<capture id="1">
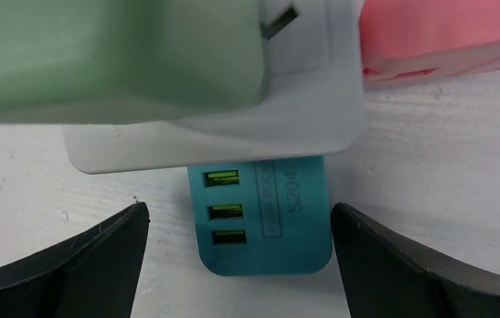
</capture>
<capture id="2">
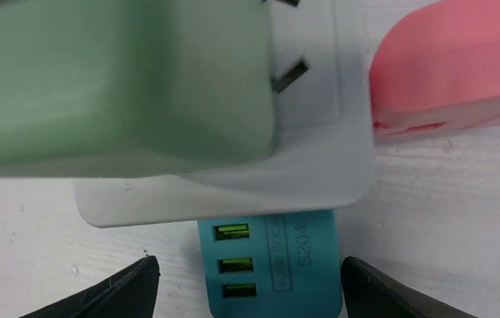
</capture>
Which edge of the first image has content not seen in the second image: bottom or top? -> bottom
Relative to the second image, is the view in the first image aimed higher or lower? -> lower
